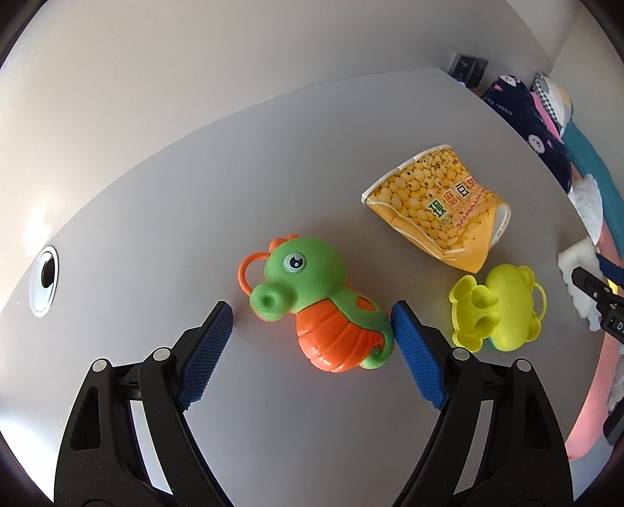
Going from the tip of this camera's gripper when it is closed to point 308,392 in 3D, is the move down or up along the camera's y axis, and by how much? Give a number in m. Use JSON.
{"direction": "down", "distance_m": 0.038}

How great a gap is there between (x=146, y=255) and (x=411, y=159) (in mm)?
186

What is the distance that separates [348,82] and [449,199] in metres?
0.173

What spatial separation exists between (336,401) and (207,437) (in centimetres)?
7.3

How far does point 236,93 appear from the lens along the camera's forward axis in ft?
0.546

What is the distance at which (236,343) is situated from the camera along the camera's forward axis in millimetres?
113

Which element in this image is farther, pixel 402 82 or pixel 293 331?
pixel 402 82

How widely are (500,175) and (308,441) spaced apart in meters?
0.277

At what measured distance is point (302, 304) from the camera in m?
0.101

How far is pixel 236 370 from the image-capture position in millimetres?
107

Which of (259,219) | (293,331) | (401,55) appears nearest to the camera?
(293,331)

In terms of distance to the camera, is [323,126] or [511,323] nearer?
[511,323]

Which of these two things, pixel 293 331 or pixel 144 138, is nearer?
pixel 293 331

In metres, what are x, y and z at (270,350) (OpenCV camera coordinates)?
(-0.021, 0.052, 0.113)

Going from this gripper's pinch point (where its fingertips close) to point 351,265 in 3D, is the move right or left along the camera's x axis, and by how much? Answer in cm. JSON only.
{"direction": "right", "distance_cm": 2.2}

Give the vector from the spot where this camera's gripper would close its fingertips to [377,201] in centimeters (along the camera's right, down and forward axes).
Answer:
(3.8, -6.2, 0.4)

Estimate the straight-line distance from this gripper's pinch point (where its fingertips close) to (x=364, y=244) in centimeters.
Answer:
4.9

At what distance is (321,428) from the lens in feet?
0.321

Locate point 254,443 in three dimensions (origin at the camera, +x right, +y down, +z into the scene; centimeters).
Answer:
(-3.0, 10.1, 9.1)

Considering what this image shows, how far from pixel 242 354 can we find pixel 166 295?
5.6 cm

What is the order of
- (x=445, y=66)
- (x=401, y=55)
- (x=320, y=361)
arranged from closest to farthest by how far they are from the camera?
(x=320, y=361) < (x=401, y=55) < (x=445, y=66)

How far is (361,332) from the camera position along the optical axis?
9.6cm

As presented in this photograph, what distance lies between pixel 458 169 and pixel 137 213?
0.241 meters

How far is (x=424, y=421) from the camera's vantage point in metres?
0.100

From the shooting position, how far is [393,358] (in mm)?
115

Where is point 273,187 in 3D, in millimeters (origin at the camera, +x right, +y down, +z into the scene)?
(-25, -39, 151)

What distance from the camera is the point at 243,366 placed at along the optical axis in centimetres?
10.8
